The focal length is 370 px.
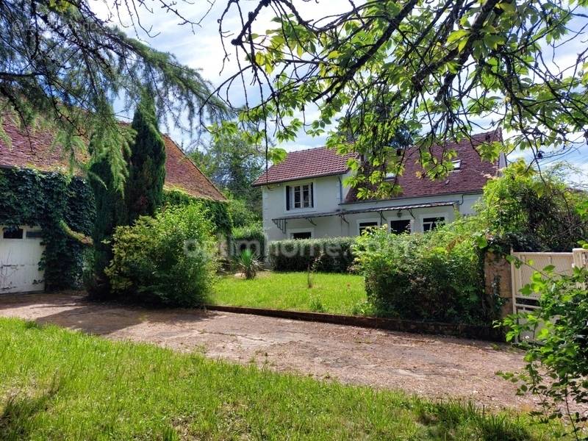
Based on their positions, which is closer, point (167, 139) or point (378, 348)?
point (378, 348)

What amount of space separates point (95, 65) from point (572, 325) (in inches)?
203

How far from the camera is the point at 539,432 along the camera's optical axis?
2.88 metres

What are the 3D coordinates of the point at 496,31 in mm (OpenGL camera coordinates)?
(1536, 1436, -2832)

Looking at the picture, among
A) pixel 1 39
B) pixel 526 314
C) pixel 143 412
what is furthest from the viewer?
pixel 1 39

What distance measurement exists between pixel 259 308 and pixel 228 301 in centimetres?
130

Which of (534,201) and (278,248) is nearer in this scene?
(534,201)

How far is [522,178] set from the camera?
5.60 metres

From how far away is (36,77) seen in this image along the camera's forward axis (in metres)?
4.38

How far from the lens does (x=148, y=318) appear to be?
27.5 feet

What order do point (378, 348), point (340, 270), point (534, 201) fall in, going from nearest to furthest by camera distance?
point (378, 348), point (534, 201), point (340, 270)

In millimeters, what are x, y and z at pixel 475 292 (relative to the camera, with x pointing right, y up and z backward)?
(3276, -1290, -6723)

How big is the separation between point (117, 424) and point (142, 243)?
292 inches

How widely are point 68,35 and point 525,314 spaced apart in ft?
17.2

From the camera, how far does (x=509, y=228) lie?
6.97 meters

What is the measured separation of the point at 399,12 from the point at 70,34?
3.65m

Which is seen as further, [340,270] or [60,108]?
[340,270]

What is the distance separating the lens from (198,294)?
965 centimetres

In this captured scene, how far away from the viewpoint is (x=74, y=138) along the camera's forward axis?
504 centimetres

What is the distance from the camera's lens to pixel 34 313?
28.5 ft

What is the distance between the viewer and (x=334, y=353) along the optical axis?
5.50m

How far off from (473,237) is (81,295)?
38.6ft

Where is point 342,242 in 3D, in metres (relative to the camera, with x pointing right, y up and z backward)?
(2.37, -1.09, -18.09)
